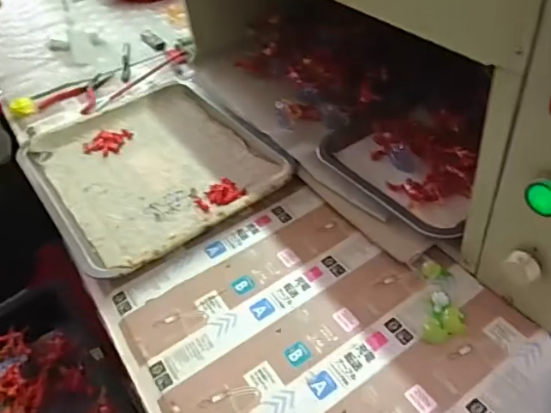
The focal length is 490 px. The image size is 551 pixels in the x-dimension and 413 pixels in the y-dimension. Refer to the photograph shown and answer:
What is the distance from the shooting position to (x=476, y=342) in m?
0.417

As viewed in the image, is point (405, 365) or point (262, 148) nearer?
point (405, 365)

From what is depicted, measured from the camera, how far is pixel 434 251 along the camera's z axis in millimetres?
492

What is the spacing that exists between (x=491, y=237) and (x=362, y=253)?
134 mm

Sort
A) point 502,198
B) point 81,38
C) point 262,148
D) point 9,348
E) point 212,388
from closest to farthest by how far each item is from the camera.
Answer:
point 502,198, point 212,388, point 262,148, point 9,348, point 81,38

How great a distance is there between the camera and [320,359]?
1.402ft

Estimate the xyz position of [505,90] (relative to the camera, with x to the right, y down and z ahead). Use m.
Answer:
(0.161, -0.082, 0.333)

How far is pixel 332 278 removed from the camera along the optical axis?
488mm

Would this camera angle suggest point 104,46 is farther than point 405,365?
Yes

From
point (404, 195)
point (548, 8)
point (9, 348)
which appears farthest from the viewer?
point (9, 348)

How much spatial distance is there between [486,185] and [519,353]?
0.148m

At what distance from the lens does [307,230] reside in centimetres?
53.8

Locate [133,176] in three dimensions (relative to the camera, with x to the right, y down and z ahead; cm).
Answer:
(-18.4, -3.9, 65.1)

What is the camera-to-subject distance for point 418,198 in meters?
0.513

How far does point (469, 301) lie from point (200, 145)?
0.404 m

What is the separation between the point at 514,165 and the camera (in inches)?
14.11

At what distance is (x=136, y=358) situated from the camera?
45.4 centimetres

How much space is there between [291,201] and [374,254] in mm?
122

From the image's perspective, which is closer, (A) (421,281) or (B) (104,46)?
(A) (421,281)

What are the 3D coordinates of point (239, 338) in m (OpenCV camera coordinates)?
(-0.033, 0.122, 0.454)

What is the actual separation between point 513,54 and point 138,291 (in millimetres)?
399

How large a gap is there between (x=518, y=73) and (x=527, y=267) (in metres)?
0.155

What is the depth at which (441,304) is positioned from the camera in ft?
1.438
